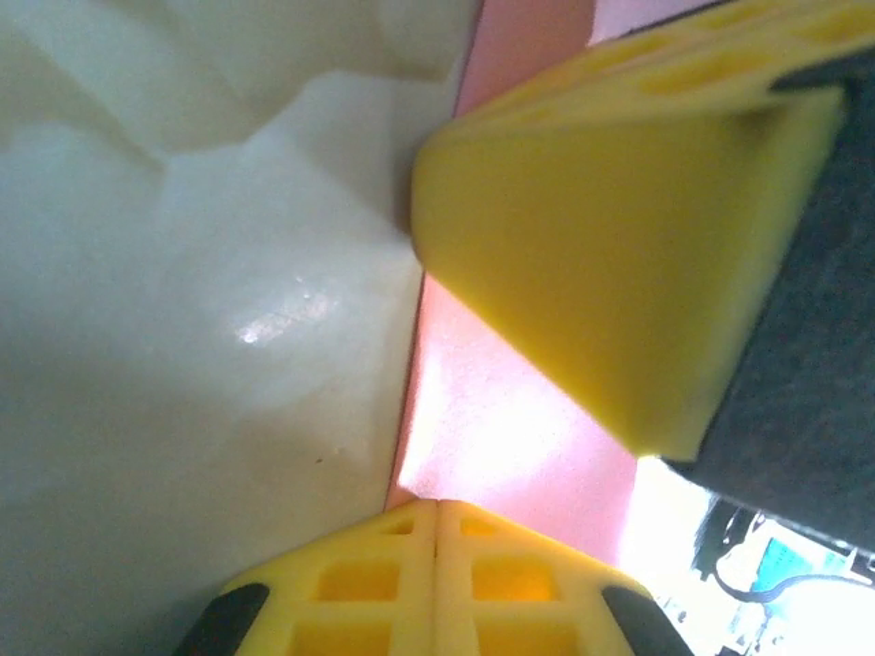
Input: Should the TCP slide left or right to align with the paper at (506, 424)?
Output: It's right for the paper at (506, 424).
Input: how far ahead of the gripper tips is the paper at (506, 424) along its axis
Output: 0.5in forward.
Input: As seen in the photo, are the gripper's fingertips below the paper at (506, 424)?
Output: Yes.
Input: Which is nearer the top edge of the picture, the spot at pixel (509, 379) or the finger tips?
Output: The spot at pixel (509, 379) is closer to the top edge than the finger tips.
